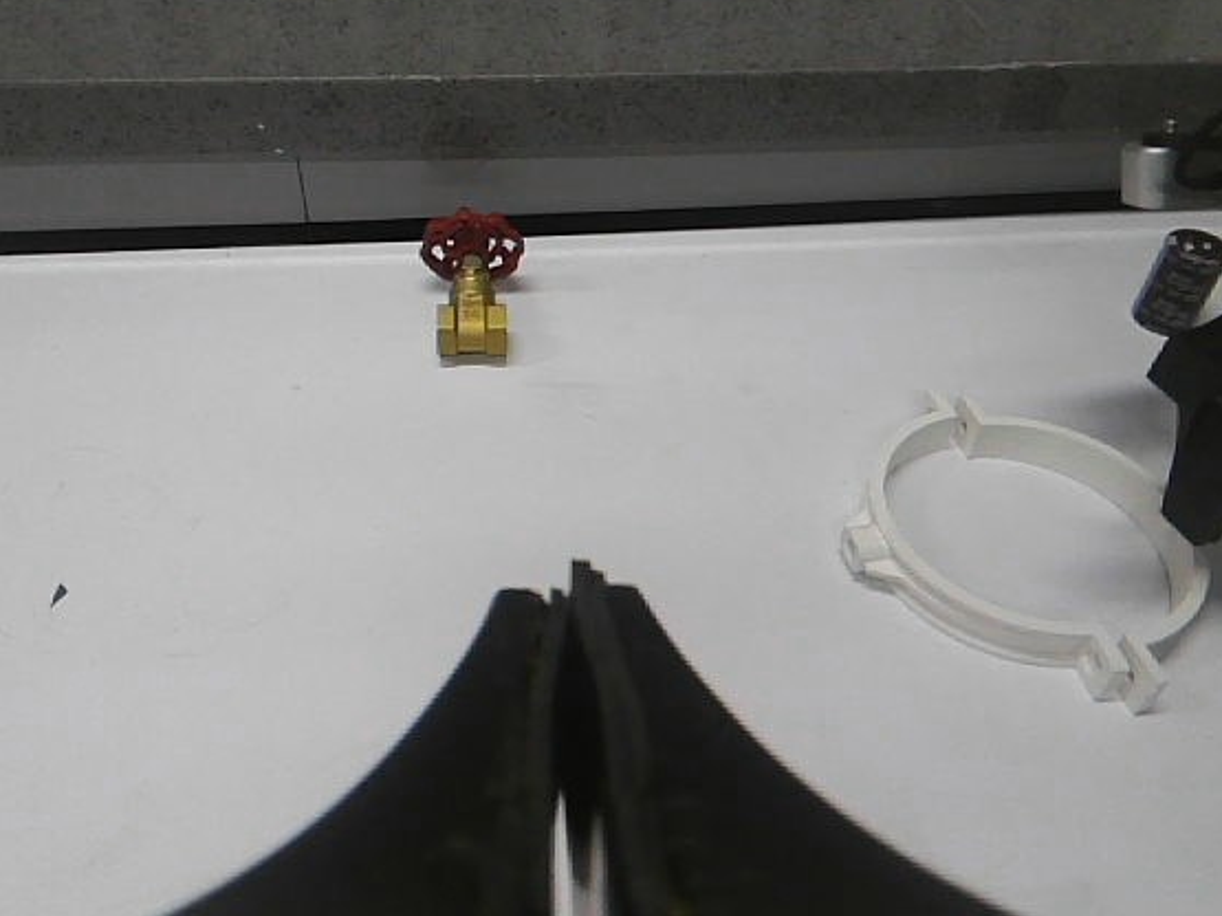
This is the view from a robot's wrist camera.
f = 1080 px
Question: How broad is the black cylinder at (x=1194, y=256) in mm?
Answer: 28 millimetres.

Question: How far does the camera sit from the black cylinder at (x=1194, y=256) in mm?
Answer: 511 millimetres.

